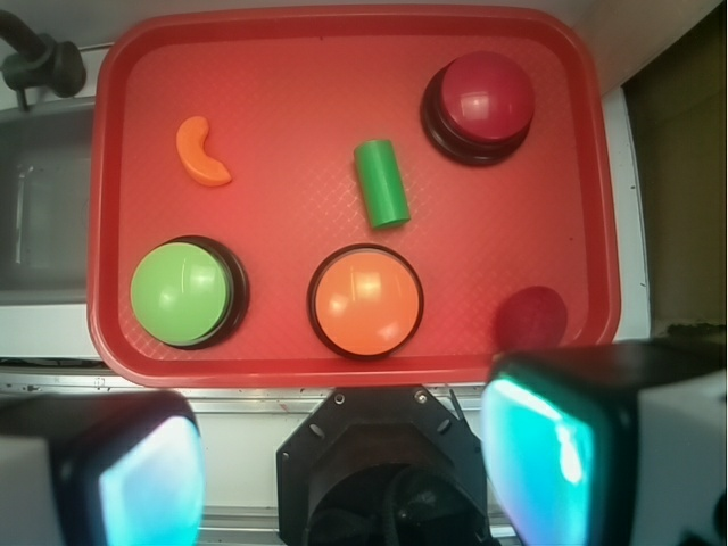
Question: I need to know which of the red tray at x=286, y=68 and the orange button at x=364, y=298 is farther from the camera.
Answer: It would be the red tray.

